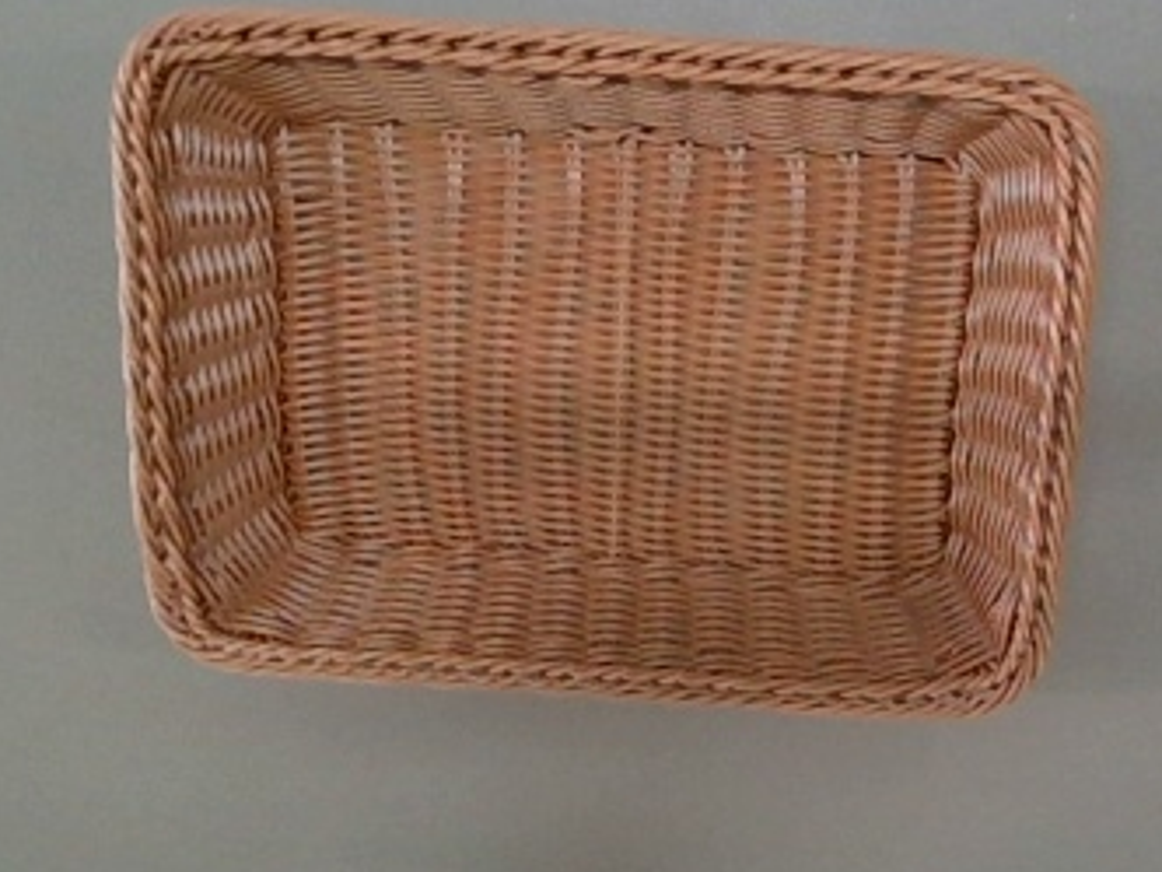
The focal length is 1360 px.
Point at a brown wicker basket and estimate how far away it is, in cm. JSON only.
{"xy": [572, 358], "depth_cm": 55.1}
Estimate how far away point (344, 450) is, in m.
0.56
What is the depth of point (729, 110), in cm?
49.9
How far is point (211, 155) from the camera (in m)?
0.50
